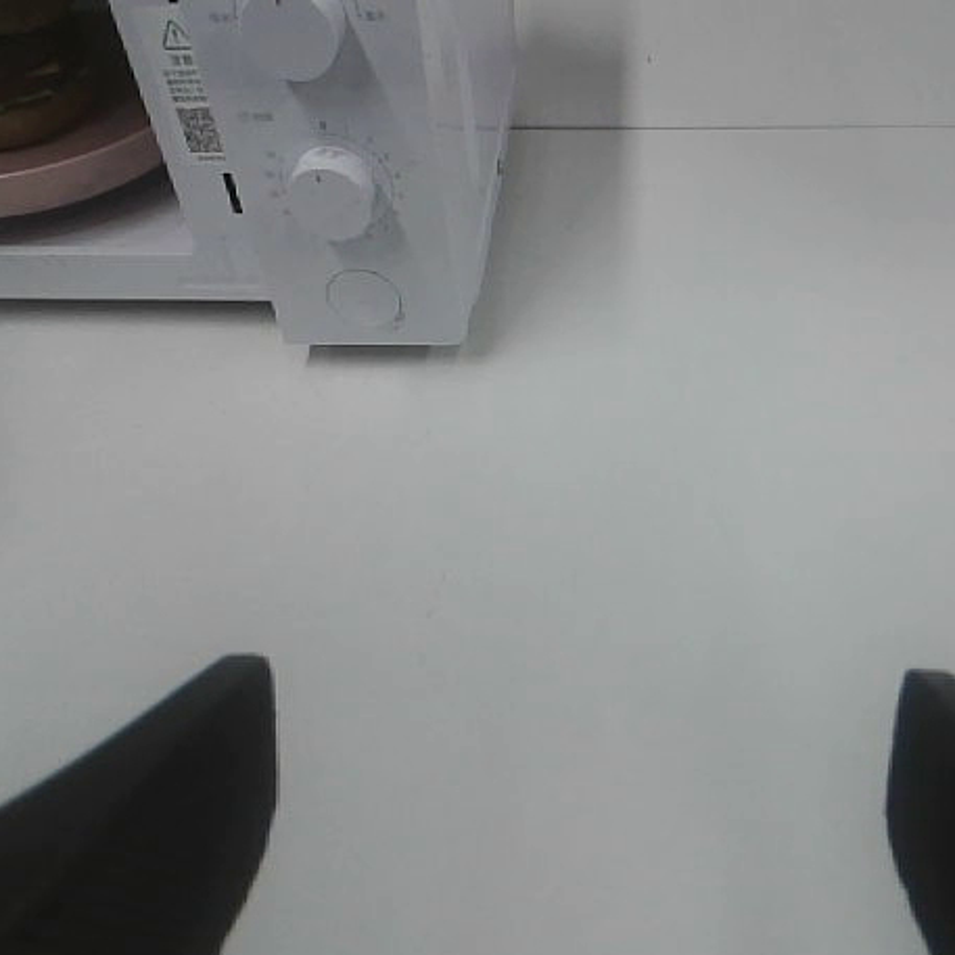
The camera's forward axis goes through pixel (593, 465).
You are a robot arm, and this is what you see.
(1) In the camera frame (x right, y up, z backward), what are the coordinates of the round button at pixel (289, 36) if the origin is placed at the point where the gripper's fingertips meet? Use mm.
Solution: (-119, 199, -277)
